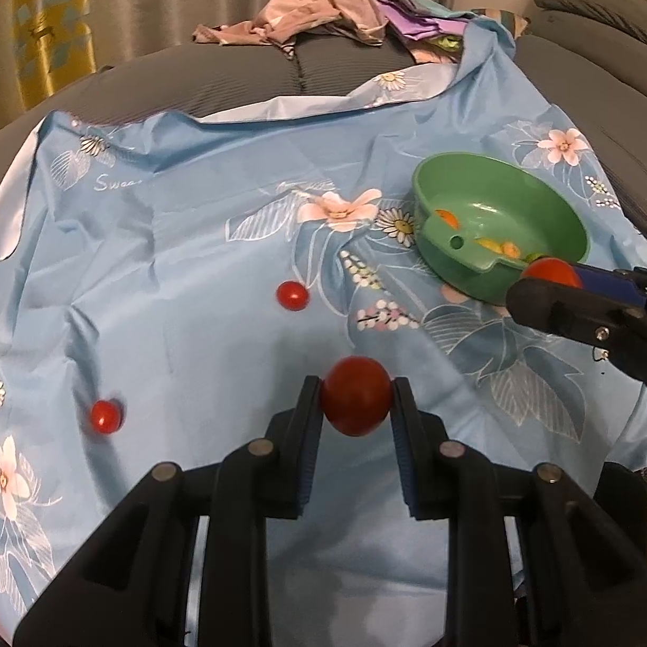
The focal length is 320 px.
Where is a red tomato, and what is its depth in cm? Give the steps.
Position in the image: (356, 396)
Opposite edges: (329, 422), (384, 368)
Span in pixels = √((384 - 329)² + (422 - 368)²) = 77 px
True span ≈ 2.7 cm
Depth = focal length · true span / span in pixels = 320 · 2.7 / 77 = 11.2 cm
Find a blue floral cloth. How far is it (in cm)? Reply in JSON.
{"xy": [190, 256], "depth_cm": 29.0}
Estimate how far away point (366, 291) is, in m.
0.266
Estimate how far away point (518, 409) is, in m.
0.234
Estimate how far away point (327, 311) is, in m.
0.287
